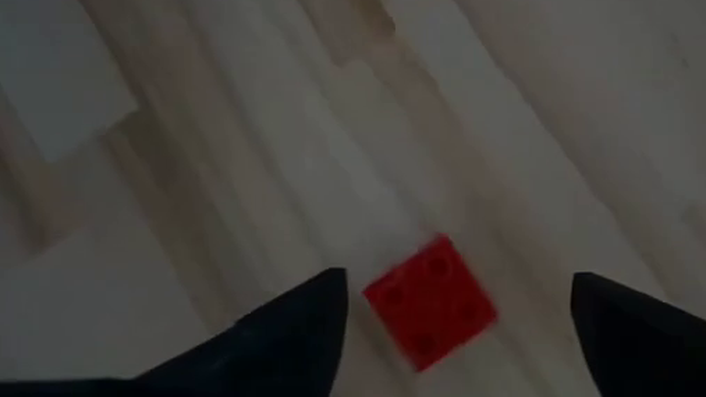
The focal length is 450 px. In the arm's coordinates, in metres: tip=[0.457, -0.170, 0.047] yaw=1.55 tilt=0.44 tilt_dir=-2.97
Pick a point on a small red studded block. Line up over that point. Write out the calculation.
Small red studded block: at (428, 301)
Spot straight below the gripper: (464, 276)
Error right in the image ≈ -0.011 m
Error up in the image ≈ -0.008 m
Image right, in the arm's axes = (cos(yaw), sin(yaw)) = (cos(1.55), sin(1.55)) = (0.021, 1.000)
Image up, in the arm's axes = (-sin(yaw), cos(yaw)) = (-1.000, 0.021)
Move = error right × image right + error up × image up = -0.011 × (0.021, 1.000) + (-0.008) × (-1.000, 0.021) = (0.008, -0.011) m
New position = tip + move = (0.457, -0.170) + (0.008, -0.011) = (0.465, -0.181) m
Distance to move = √(0.008² + (-0.011)²) = 0.014 m
Already lined up (within 0.02 m)? 0.014 < 0.02, so yes
